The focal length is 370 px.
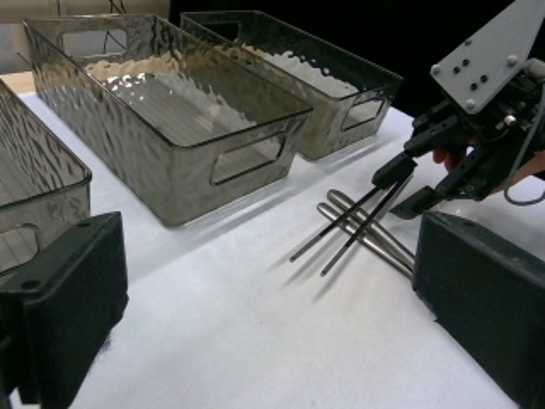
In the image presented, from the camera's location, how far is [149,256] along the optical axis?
26.1cm

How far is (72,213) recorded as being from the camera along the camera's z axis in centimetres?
19.7

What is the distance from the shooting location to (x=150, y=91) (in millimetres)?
447

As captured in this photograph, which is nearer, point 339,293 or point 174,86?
point 339,293

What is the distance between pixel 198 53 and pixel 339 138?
18.7 cm

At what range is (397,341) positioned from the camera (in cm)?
25.9

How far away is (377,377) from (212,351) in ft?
0.341

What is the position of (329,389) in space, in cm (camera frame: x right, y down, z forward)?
(3.3, 10.9, 22.1)

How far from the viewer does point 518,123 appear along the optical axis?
0.281 meters

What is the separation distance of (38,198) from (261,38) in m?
0.495

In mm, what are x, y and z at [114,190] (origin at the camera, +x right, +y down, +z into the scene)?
(-134, -12, 304)

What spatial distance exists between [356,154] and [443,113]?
0.428ft

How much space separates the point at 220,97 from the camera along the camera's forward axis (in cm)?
41.3

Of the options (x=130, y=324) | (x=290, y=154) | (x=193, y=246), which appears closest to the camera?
(x=130, y=324)

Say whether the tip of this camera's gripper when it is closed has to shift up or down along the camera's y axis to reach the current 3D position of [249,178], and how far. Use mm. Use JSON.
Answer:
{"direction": "up", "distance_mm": 30}

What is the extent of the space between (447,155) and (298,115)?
0.145m

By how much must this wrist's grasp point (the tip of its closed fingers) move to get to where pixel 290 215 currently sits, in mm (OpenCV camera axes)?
(15, 2, 221)

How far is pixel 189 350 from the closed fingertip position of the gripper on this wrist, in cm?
13.9

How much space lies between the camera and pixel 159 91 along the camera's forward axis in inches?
17.78

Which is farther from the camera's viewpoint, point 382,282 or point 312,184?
point 312,184

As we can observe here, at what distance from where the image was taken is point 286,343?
0.776 ft

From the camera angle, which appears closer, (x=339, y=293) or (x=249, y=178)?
(x=339, y=293)

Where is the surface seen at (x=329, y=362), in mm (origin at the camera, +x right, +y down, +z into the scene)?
(35, 99, 235)

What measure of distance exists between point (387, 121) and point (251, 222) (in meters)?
0.327

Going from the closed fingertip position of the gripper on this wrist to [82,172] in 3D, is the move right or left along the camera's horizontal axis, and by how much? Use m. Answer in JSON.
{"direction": "left", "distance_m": 0.108}

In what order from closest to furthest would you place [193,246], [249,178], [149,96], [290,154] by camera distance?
[193,246] < [249,178] < [290,154] < [149,96]

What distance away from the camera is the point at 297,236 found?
12.45 inches
